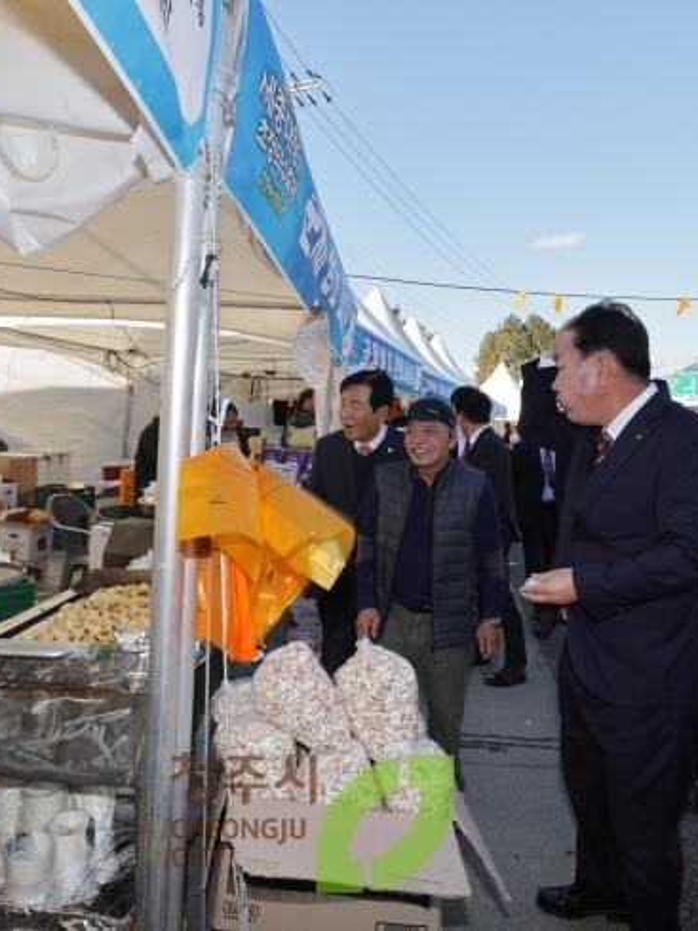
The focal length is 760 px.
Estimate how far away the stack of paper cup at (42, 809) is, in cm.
247.9
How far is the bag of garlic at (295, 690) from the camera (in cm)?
227.0
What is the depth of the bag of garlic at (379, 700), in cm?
230.5
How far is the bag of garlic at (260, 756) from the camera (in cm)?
214.5
